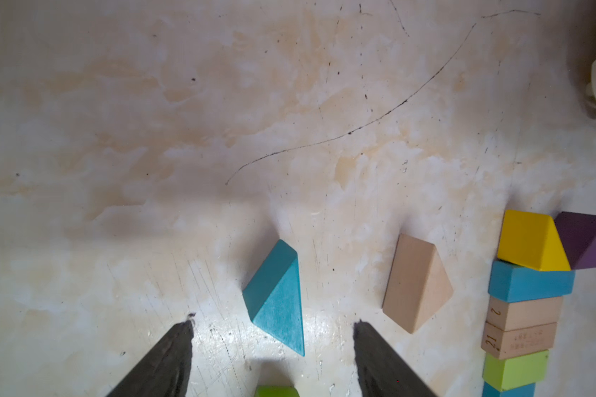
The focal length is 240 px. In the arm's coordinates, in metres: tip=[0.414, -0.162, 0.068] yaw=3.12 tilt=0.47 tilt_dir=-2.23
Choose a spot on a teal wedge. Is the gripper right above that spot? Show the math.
Teal wedge: at (274, 297)
Spot straight below the gripper: (247, 292)
Error right in the picture: about 0.012 m
Error up in the picture: about 0.001 m
Picture right, in the arm's axes = (cos(yaw), sin(yaw)) = (cos(3.12), sin(3.12)) = (-1.000, 0.022)
Picture up, in the arm's axes = (-sin(yaw), cos(yaw)) = (-0.022, -1.000)
Move = error right * picture right + error up * picture up = 0.012 * (-1.000, 0.022) + 0.001 * (-0.022, -1.000) = (-0.012, -0.001) m
Target = tip + move = (0.414, -0.162) + (-0.012, -0.001) = (0.402, -0.163) m
Distance to move = sqrt((-0.012)^2 + (-0.001)^2) = 0.012 m
Lined up (within 0.02 m)? 0.012 < 0.02, so yes
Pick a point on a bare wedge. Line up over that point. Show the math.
Bare wedge: at (415, 282)
Spot straight below the gripper: (247, 292)
Error right in the picture: about 0.113 m
Error up in the picture: about -0.007 m (measured parallel to the ground, though from here the point appears above the landing spot)
Picture right, in the arm's axes = (cos(yaw), sin(yaw)) = (cos(3.12), sin(3.12)) = (-1.000, 0.022)
Picture up, in the arm's axes = (-sin(yaw), cos(yaw)) = (-0.022, -1.000)
Move = error right * picture right + error up * picture up = 0.113 * (-1.000, 0.022) + (-0.007) * (-0.022, -1.000) = (-0.113, 0.009) m
Target = tip + move = (0.414, -0.162) + (-0.113, 0.009) = (0.301, -0.153) m
Distance to move = sqrt((-0.113)^2 + 0.009^2) = 0.113 m
Lined up before the move (within 0.02 m)? 0.113 >= 0.02, so no
